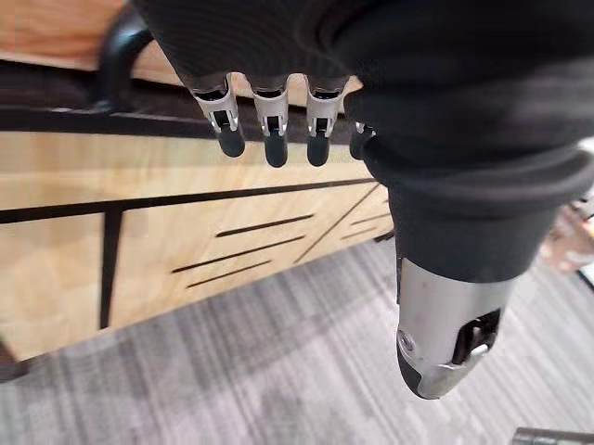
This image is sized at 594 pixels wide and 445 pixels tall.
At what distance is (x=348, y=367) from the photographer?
0.872 m

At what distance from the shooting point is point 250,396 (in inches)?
27.31

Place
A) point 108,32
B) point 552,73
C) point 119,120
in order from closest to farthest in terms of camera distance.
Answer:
point 552,73, point 108,32, point 119,120

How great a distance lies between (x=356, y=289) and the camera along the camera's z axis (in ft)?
3.463

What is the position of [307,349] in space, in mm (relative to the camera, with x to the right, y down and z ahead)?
(7, 356, 839)

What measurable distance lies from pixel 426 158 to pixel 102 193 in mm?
303

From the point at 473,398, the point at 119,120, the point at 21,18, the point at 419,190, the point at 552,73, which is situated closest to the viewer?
the point at 552,73

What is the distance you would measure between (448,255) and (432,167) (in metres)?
0.025

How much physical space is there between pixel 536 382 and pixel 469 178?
1.722 meters

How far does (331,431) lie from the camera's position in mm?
747

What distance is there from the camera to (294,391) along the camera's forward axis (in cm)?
75.5

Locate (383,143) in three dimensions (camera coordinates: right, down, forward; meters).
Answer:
(0.020, -0.023, 0.072)

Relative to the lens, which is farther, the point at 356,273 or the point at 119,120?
the point at 356,273

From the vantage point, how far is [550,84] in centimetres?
4.7

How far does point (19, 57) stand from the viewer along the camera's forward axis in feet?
0.509

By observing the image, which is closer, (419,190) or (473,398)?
(419,190)

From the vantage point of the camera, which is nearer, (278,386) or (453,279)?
(453,279)

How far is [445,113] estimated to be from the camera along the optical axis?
5.4cm

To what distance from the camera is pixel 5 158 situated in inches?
7.78

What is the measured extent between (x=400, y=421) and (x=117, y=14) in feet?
3.511

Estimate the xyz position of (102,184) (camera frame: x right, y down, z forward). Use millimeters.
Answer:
(-188, -44, 261)

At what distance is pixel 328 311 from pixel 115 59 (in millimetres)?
877
